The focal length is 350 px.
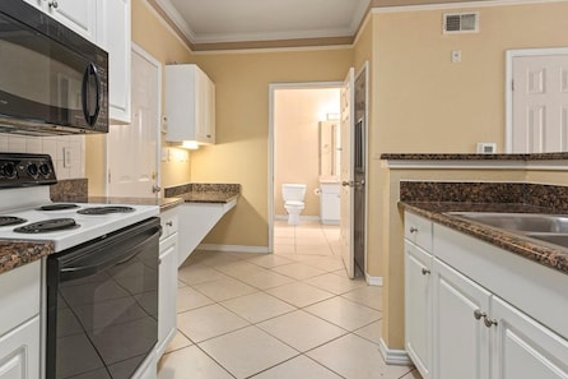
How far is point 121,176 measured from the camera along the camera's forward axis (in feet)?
8.18

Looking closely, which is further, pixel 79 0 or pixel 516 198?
pixel 516 198

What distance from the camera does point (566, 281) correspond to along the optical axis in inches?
35.7

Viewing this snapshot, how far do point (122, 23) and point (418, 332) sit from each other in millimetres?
2210

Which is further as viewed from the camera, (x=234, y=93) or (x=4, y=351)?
(x=234, y=93)

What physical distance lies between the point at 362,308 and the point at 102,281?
2.22m

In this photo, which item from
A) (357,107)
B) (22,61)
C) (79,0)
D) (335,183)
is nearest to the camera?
(22,61)

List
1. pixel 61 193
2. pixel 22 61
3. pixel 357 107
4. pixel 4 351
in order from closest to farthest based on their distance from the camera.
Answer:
pixel 4 351 → pixel 22 61 → pixel 61 193 → pixel 357 107

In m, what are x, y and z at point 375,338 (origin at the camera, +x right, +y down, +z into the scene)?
(0.55, 0.93, 2.42)

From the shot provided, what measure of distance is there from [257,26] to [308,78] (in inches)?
33.3

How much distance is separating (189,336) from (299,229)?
3.81 meters

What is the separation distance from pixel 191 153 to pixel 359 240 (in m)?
2.19

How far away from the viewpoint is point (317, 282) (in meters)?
3.43

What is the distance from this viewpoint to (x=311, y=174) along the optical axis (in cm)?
673

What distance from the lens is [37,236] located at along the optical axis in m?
0.91

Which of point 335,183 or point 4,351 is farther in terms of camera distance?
point 335,183

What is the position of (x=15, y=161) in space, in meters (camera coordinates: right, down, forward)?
(-1.15, -0.12, 1.37)

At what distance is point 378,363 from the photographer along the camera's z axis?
7.03 feet

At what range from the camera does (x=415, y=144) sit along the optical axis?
10.9ft

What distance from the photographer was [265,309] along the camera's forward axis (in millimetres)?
2760

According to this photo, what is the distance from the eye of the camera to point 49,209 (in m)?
1.45

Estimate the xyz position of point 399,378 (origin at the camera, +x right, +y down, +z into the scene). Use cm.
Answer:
(57, 96, 201)

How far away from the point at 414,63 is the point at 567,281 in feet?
9.05
